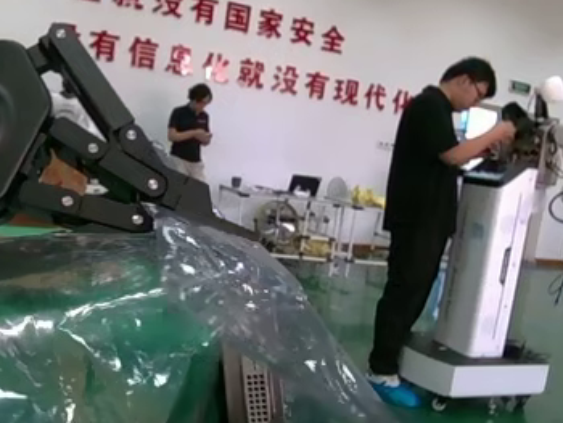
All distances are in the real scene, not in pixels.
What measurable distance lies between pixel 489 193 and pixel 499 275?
1.280 ft

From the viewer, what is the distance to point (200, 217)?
0.250 meters

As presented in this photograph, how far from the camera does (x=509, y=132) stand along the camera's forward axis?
2.957 m

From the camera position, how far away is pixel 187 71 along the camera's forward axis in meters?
6.259

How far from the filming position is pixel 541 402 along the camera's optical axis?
10.614 feet

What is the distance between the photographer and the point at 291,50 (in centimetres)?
663.8

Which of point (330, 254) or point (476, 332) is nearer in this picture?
point (476, 332)

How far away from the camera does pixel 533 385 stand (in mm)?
3007

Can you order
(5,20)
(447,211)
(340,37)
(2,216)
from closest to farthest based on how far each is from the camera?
1. (2,216)
2. (447,211)
3. (5,20)
4. (340,37)

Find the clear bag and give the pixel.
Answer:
(86,373)

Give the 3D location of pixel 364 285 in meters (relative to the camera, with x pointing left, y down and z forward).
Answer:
(-0.674, 0.609, 5.229)

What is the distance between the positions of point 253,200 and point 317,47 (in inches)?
76.51

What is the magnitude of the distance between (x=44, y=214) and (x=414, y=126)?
286.4 cm

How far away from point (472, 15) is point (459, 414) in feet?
18.555

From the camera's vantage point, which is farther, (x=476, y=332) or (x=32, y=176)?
(x=476, y=332)

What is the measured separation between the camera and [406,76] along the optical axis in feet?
23.451

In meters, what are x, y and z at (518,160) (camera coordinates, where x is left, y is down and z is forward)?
(-1.118, -0.243, 3.036)

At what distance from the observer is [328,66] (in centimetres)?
680.6
